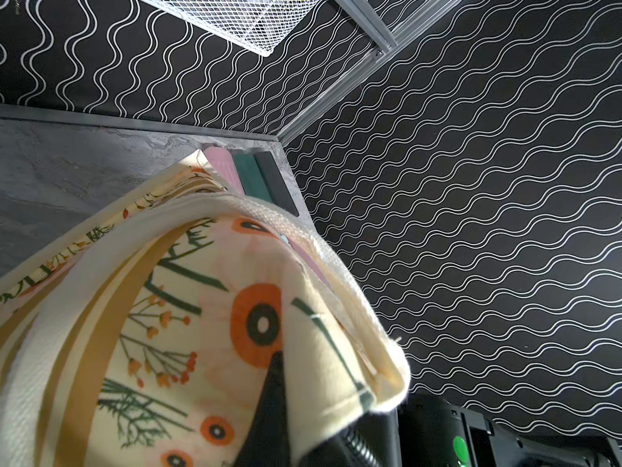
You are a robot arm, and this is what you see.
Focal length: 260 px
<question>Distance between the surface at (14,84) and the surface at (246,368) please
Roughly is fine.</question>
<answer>About 21 inches</answer>
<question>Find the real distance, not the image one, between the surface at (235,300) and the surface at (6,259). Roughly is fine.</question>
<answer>About 15 inches</answer>
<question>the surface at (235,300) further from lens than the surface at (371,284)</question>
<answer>No</answer>
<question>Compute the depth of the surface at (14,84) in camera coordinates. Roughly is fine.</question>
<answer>About 14 inches</answer>
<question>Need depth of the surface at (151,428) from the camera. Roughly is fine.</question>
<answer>About 4 inches</answer>
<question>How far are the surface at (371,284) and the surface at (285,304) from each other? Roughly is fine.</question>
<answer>About 30 inches</answer>
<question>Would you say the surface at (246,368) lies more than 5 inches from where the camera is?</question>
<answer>No</answer>
